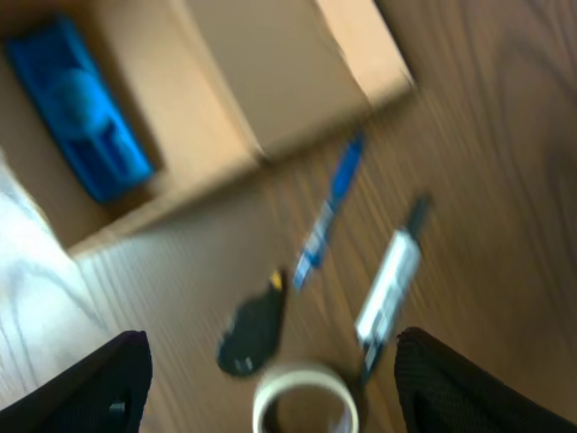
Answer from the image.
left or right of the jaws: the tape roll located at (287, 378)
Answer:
Right!
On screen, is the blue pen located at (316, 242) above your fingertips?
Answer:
Yes.
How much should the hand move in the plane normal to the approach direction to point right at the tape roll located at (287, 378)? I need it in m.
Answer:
Go 0.015 m to the right and 0.192 m down.
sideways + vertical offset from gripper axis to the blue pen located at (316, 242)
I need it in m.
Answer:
The in-plane displacement from the gripper axis to the blue pen located at (316, 242) amounts to 0.040 m to the right and 0.094 m down.
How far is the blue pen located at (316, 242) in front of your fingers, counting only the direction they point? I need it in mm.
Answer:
232 mm along the approach axis.
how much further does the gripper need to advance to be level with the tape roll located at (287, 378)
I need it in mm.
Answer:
Approximately 171 mm.
